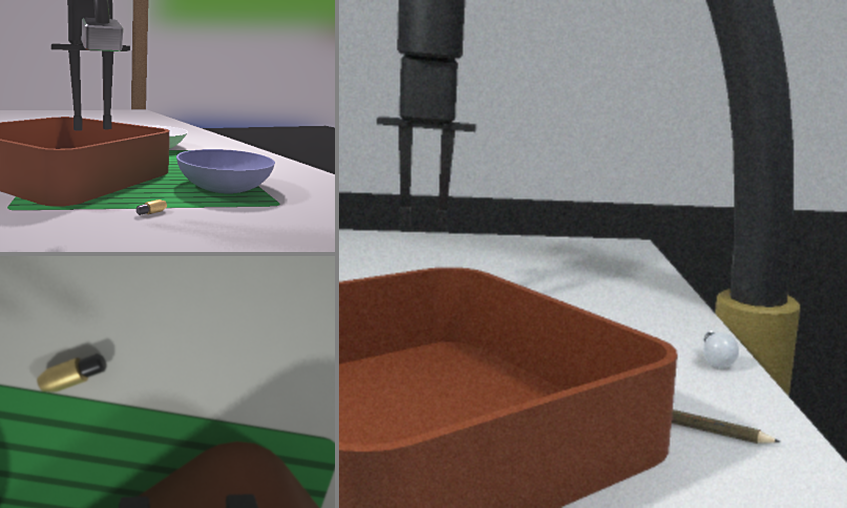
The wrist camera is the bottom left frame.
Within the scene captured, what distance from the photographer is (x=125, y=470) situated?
226 mm

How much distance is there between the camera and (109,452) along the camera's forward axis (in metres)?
0.22

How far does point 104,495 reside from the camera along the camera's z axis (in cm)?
23.3

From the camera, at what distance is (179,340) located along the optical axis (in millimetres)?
195

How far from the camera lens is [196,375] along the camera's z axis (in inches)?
7.90

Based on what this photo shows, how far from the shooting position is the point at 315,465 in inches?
8.43
